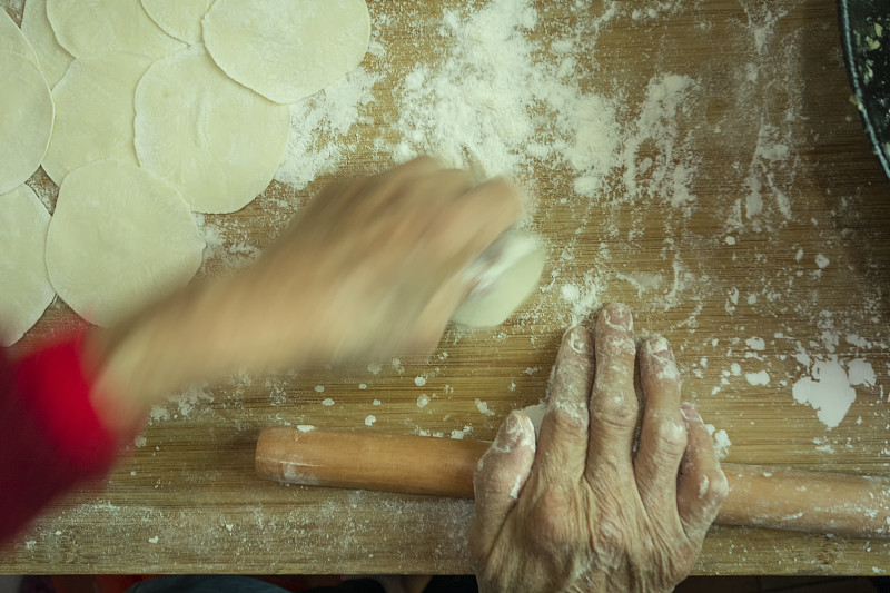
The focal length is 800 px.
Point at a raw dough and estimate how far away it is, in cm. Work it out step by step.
Position in the image: (207, 131)
Endpoints: (149, 69), (263, 189)
Apparent size = sqrt((263 - 149)**2 + (189 - 69)**2) = 166 px
Actual size ~ 7.8 cm
Depth = focal length * actual size / apparent size = 800 * 7.8 / 166 = 37.6 cm
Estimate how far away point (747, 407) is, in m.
0.363
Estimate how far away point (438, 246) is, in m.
0.332
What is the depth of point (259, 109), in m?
0.379
